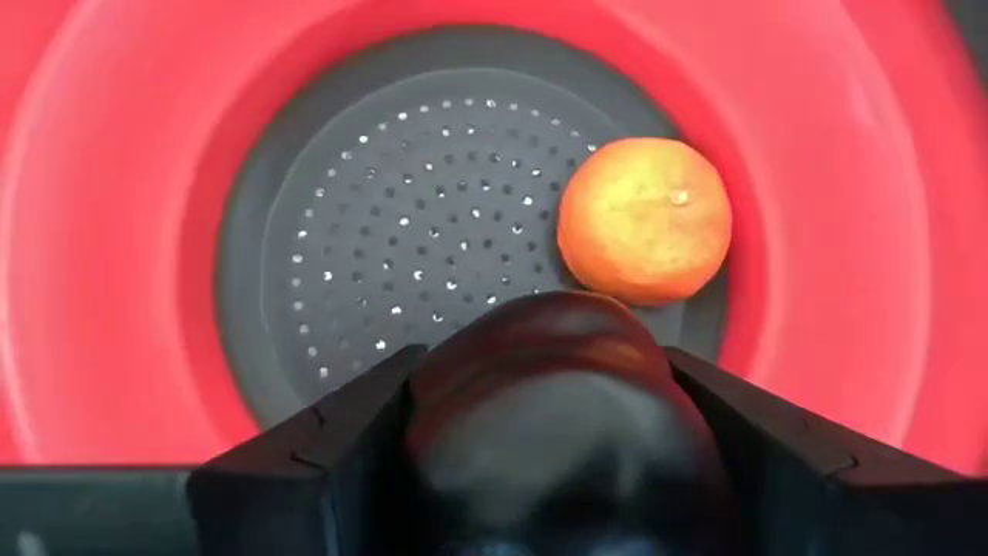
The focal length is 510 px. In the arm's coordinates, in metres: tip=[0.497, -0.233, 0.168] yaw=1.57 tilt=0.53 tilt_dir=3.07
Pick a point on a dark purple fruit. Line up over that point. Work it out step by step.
Dark purple fruit: pixel (539, 385)
Spot straight below the gripper: (545, 366)
Gap right in the image ≈ -0.007 m
Gap up in the image ≈ -0.003 m
Image right, in the arm's axes = (cos(yaw), sin(yaw)) = (cos(1.57), sin(1.57)) = (0.001, 1.000)
Image up, in the arm's axes = (-sin(yaw), cos(yaw)) = (-1.000, 0.001)
Move = gap right × image right + gap up × image up = -0.007 × (0.001, 1.000) + (-0.003) × (-1.000, 0.001) = (0.003, -0.007) m
Goal = tip + move = (0.497, -0.233) + (0.003, -0.007) = (0.500, -0.240) m
Length of the move = √(0.003² + (-0.007)²) = 0.008 m
Lined up before the move (within 0.02 m)? 0.008 < 0.02, so yes
